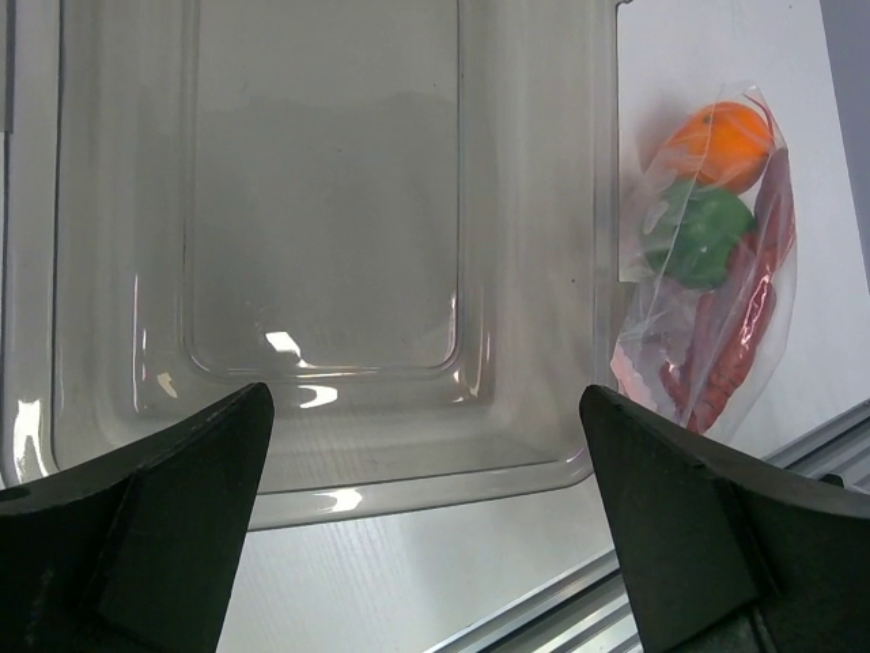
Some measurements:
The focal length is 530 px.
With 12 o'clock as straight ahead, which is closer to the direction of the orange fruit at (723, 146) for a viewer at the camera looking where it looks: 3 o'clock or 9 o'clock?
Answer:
3 o'clock
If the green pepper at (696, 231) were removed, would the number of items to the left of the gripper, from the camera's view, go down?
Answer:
No
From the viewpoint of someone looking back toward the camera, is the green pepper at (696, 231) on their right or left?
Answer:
Left
